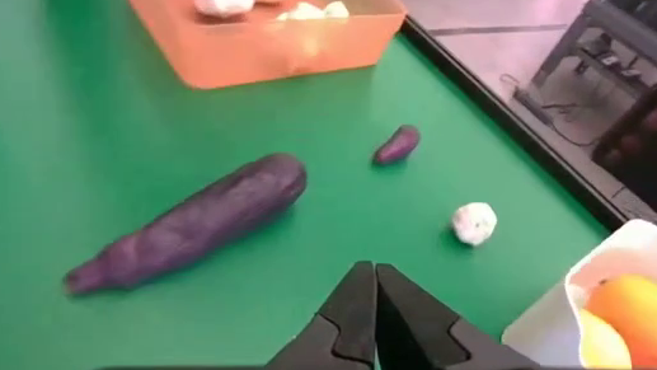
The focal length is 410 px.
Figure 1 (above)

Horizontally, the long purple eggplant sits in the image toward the left.
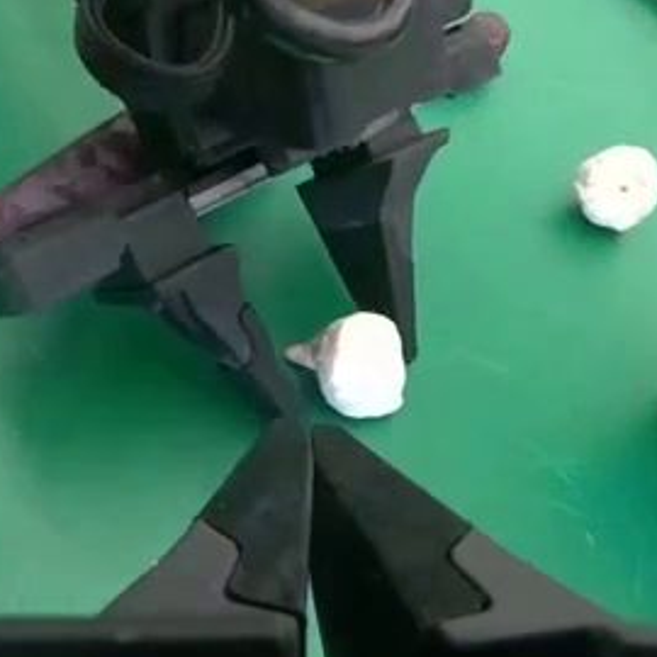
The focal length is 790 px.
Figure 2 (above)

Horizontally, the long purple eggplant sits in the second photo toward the left.
